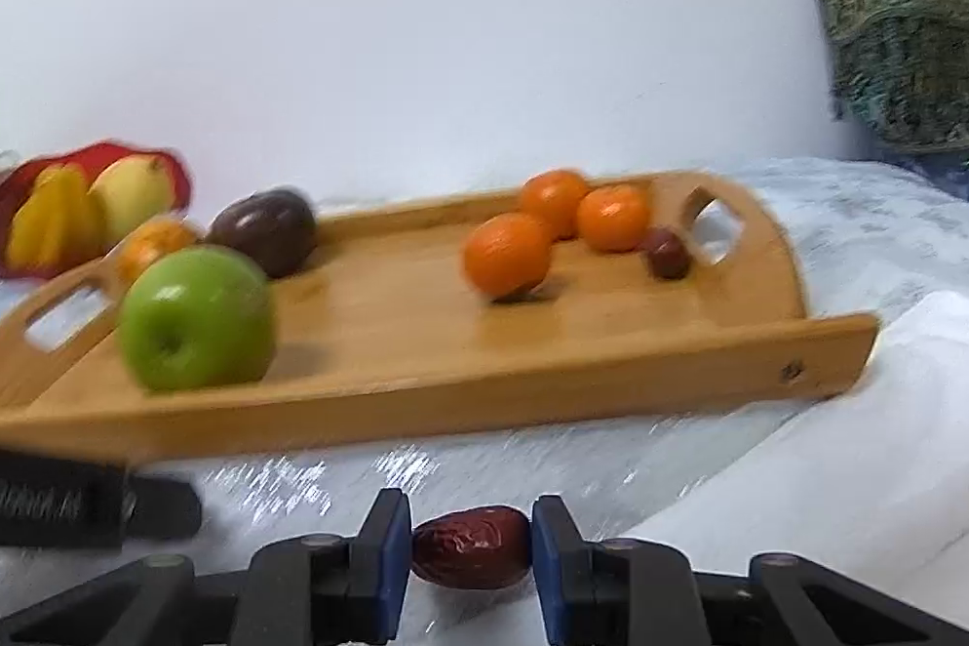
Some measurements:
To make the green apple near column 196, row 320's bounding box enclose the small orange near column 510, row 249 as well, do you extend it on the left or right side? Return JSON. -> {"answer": "right"}
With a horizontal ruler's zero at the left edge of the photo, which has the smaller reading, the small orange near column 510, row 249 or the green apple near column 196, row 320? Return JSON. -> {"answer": "the green apple"}
